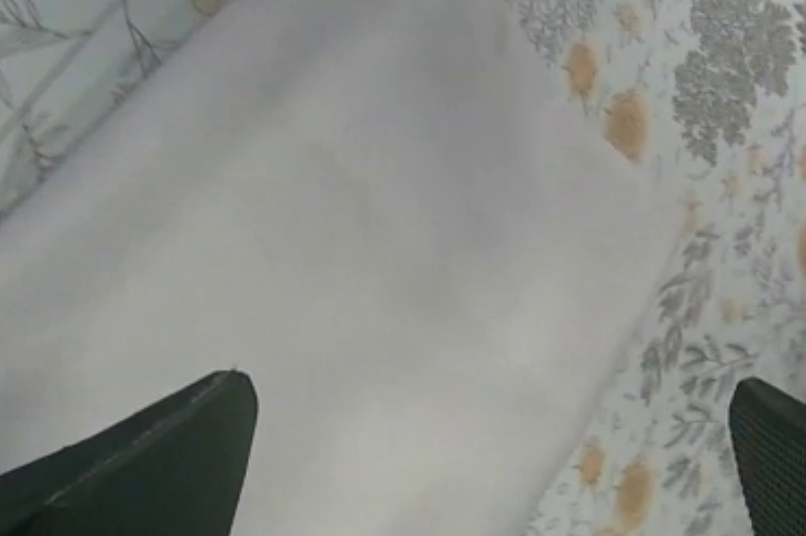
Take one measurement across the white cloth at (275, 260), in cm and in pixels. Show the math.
Actual size ≈ 19.0 cm
Endpoints: (86, 146), (574, 442)
Apparent size = sqrt((574 - 86)^2 + (442 - 146)^2) = 571 px
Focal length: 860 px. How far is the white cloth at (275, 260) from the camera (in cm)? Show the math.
Depth = focal length * actual size / apparent size = 860 * 19.0 / 571 = 28.6 cm
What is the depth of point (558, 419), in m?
0.314
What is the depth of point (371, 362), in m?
0.272
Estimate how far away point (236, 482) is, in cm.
14.2
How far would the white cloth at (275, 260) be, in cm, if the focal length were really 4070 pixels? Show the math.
Depth = focal length * actual size / apparent size = 4070 * 19.0 / 571 = 135.4 cm
